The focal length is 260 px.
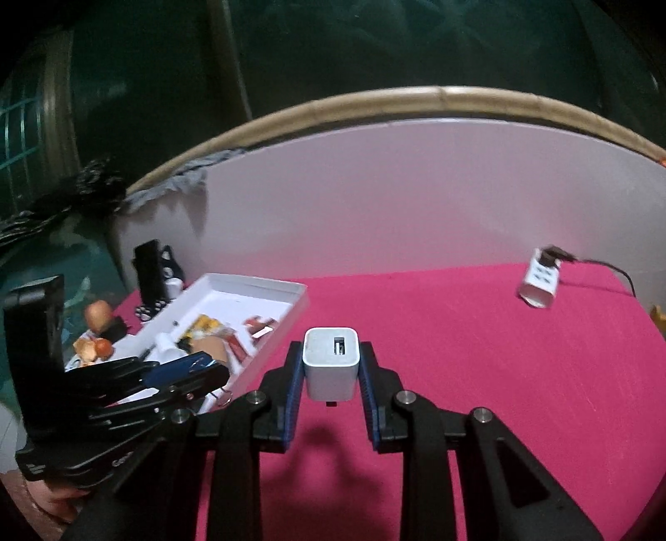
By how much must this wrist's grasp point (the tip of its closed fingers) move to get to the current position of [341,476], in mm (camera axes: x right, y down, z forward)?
(9, 137, 50)

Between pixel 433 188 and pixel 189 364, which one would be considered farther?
pixel 433 188

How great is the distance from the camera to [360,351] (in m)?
0.112

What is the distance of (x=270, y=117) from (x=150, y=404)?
439 mm

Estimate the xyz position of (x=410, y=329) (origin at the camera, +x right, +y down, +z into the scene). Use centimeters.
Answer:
(10.5, 6.2, 31.8)

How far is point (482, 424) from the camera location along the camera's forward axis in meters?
0.058

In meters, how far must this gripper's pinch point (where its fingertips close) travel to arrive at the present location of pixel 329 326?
0.230

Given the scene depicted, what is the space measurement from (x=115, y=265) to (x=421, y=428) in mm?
902

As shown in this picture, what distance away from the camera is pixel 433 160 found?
0.328 metres

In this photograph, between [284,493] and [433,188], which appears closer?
[284,493]

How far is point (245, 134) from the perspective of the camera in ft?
1.271

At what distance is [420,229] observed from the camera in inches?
15.33

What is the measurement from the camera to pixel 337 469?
0.186 m

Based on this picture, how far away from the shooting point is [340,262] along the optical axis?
1.485 ft

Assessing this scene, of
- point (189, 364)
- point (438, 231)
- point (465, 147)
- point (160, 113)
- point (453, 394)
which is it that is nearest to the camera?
point (189, 364)

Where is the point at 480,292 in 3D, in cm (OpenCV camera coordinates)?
(22.7, 1.6, 33.8)

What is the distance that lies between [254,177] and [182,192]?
0.586 ft

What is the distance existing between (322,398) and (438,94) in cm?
43.4

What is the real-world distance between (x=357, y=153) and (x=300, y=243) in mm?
185

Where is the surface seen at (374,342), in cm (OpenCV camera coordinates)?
(5.5, 7.7, 31.4)

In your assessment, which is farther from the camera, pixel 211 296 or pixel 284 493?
pixel 211 296

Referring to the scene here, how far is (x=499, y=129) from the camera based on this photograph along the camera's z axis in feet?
0.893

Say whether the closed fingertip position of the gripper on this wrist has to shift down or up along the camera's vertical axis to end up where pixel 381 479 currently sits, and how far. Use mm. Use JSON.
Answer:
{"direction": "down", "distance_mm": 135}

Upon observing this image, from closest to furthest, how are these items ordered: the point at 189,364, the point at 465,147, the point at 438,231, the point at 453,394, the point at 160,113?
the point at 189,364 → the point at 453,394 → the point at 465,147 → the point at 438,231 → the point at 160,113

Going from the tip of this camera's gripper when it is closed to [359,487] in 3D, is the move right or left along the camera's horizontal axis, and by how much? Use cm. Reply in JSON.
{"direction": "right", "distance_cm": 2.4}

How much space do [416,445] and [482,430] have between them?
0.072 ft

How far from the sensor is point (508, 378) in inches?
8.43
